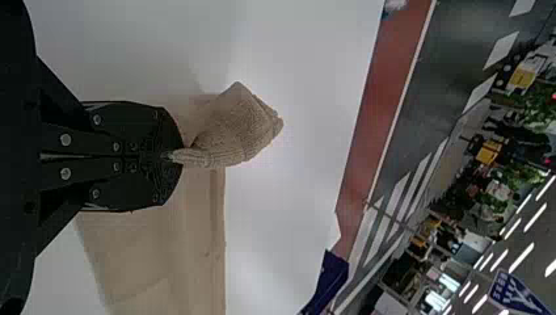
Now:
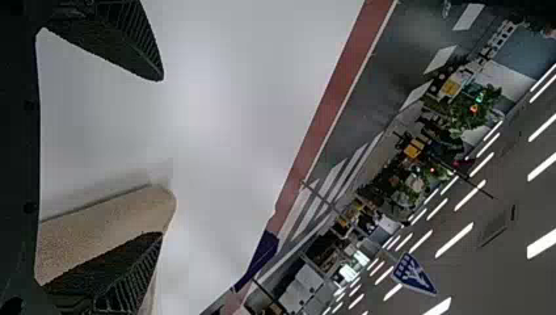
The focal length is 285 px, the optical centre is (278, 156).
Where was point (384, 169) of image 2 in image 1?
[458, 179]
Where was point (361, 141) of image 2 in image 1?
[423, 151]
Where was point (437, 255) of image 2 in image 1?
[546, 273]
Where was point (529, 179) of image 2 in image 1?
out of view
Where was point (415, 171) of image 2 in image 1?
[496, 176]
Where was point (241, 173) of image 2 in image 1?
[291, 187]
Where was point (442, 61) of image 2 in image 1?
[504, 51]
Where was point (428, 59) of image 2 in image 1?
[485, 53]
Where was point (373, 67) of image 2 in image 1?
[422, 73]
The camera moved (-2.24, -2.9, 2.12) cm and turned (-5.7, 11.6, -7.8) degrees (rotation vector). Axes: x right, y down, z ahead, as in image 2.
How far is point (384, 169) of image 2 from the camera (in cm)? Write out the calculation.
Same point in image 1: (458, 179)
Lens distortion: small
Corrected for the turn = (458, 179) rotated by (5.7, -11.6, 7.8) degrees = (383, 168)
Disparity in x = 383 - 384 = -1 px, too small to triangulate
Estimated depth ≈ 910.8 cm
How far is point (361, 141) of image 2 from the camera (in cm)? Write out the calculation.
Same point in image 1: (423, 151)
Lens distortion: small
Corrected for the turn = (423, 151) rotated by (5.7, -11.6, 7.8) degrees = (358, 139)
Disparity in x = 358 - 361 = -3 px, too small to triangulate
Estimated depth ≈ 524.3 cm
